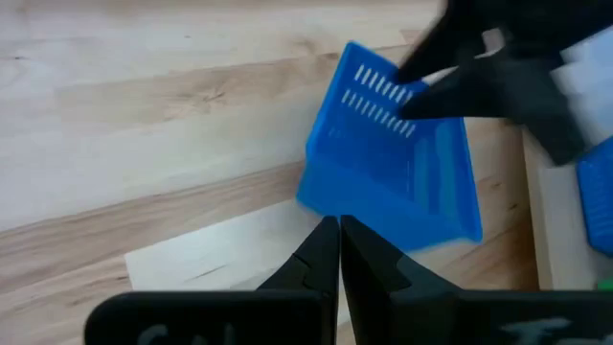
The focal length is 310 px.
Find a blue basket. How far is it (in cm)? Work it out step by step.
Pixel: (595, 167)
Edge pixels: (595, 148), (595, 248)
Apparent span = 248 − 148 = 100 px
Physical span ≈ 9.1 cm
Depth = focal length × physical span ÷ apparent span = 310 × 9.1 ÷ 100 = 28.2 cm
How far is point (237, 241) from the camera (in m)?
0.218
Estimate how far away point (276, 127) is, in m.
0.263
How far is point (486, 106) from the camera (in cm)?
20.6
